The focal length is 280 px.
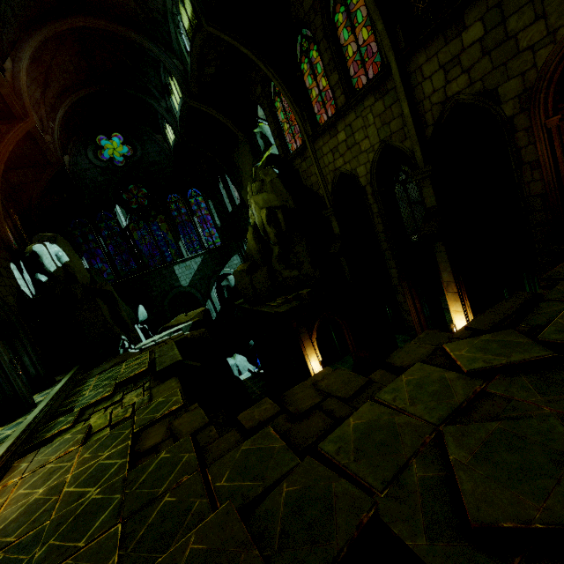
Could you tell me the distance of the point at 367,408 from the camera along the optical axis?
423cm

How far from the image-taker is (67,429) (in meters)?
7.80

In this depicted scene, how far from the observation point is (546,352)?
392cm

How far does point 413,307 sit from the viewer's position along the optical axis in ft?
45.3

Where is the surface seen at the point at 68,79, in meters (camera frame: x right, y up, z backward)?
(-15.27, 14.46, -20.16)

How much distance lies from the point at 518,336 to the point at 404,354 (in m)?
1.79

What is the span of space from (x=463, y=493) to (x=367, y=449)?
112cm

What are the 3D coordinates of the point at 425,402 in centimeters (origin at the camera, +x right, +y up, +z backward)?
(199, -168, -393)

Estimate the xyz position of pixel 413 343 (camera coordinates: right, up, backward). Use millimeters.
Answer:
(2670, -1241, -5715)

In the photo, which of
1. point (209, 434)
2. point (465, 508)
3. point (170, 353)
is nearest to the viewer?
point (465, 508)

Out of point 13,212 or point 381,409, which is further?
point 13,212

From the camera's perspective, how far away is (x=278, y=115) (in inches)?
681

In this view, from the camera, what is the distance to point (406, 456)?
3.24 metres

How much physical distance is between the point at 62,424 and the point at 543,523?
34.1 ft

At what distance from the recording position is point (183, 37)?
1688 cm

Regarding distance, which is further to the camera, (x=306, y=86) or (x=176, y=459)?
(x=306, y=86)

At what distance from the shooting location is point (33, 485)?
5.57 m

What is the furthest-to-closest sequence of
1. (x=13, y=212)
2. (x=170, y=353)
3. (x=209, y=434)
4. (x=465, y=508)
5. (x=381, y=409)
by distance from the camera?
1. (x=13, y=212)
2. (x=170, y=353)
3. (x=209, y=434)
4. (x=381, y=409)
5. (x=465, y=508)

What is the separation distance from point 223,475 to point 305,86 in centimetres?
1657

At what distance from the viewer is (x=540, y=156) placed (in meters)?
7.79

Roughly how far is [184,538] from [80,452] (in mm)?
4743

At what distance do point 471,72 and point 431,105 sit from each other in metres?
1.36

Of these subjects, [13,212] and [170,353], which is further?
[13,212]
